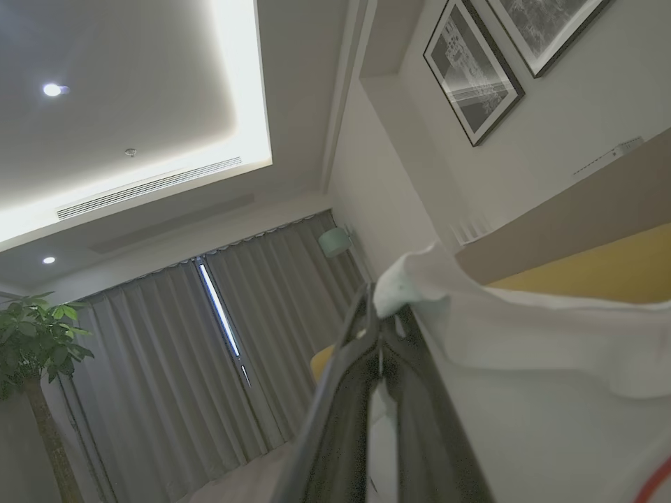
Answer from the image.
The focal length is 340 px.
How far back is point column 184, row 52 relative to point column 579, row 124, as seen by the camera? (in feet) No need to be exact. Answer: 3ft
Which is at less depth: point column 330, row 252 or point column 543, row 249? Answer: Point column 543, row 249
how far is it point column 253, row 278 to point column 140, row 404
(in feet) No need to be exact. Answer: 5ft
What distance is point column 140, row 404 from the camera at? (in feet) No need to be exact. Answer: 11ft
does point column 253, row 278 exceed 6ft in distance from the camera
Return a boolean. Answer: True
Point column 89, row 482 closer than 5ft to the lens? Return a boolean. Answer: False
